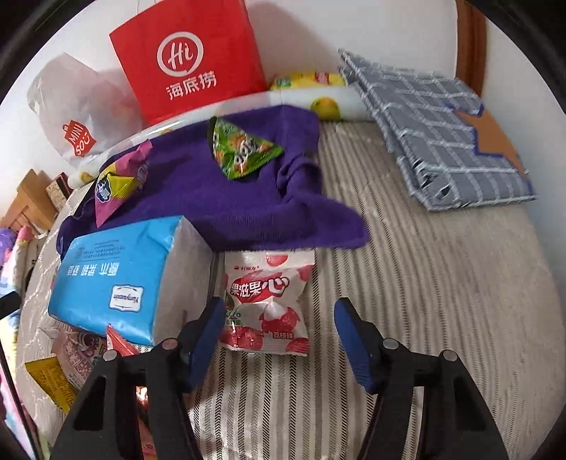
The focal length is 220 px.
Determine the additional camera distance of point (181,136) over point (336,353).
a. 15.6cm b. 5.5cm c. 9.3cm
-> a. 15.6cm
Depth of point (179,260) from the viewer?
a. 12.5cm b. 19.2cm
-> a. 12.5cm
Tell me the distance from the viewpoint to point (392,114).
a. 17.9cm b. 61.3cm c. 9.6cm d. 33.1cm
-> a. 17.9cm
